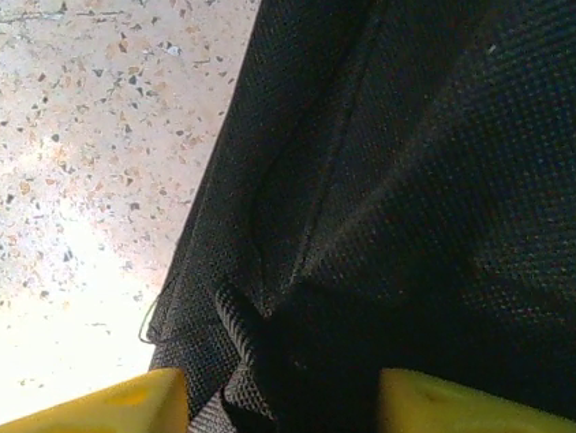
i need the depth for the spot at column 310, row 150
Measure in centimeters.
Maybe 11.0 centimeters.
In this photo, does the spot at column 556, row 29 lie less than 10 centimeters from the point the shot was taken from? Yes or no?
yes
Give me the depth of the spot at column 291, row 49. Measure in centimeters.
Around 10.9 centimeters.
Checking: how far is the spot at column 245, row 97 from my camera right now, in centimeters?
It's roughly 11.5 centimeters from the lens.
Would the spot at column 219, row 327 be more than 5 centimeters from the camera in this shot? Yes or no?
yes
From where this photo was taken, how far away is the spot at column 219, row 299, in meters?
About 0.101 meters.
